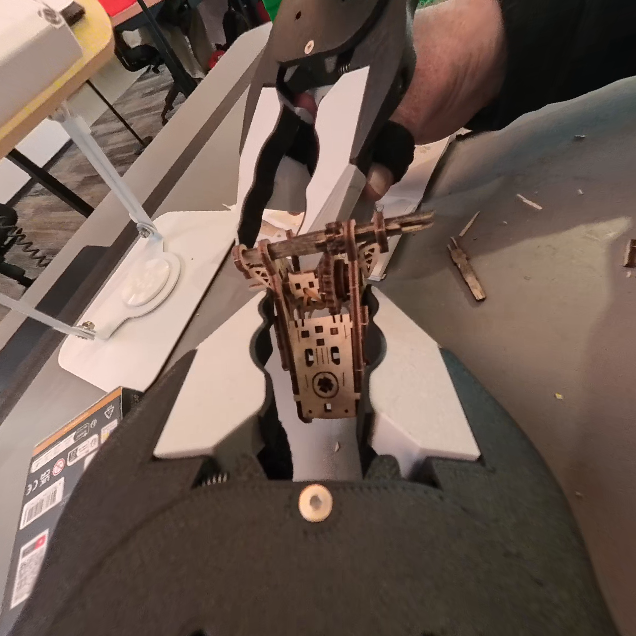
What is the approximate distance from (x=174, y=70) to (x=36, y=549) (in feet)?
9.081

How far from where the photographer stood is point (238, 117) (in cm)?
44.4

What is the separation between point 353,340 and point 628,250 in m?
0.175

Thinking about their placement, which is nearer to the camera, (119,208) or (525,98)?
(525,98)

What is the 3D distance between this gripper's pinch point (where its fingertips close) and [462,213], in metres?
0.144

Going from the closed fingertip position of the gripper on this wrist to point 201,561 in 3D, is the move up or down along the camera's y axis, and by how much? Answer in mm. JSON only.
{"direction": "down", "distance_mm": 54}

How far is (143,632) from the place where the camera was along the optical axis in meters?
0.036

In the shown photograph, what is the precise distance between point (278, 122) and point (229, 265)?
157 millimetres

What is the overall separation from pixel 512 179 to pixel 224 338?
246 mm

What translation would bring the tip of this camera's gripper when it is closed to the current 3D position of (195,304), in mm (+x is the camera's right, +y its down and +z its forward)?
(-120, 3, 111)

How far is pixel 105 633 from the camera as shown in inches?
1.43

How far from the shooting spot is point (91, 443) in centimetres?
19.7

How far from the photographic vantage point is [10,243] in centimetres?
131.7

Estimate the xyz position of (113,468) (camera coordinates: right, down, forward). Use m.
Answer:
(-0.045, 0.033, 0.058)

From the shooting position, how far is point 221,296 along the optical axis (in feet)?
0.855

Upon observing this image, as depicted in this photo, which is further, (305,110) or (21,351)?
(21,351)

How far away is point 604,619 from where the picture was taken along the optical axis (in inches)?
1.57

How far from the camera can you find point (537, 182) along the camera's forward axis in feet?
0.658

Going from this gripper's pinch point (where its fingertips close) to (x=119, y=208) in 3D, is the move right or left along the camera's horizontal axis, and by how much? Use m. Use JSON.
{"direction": "left", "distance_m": 0.327}

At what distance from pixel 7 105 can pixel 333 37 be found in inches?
7.93

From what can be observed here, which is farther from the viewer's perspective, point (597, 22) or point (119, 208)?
point (119, 208)

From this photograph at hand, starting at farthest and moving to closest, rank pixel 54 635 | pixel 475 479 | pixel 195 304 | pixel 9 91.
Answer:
pixel 195 304, pixel 9 91, pixel 475 479, pixel 54 635

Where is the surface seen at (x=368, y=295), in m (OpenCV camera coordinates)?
(0.024, -0.011, 0.125)

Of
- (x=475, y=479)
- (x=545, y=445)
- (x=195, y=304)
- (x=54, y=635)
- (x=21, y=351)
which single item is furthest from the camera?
(x=21, y=351)

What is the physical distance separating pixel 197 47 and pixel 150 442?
3.173 m

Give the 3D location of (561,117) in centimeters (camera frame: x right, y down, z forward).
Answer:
(20.0, -16.5, 22.0)

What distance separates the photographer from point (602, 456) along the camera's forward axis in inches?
4.85
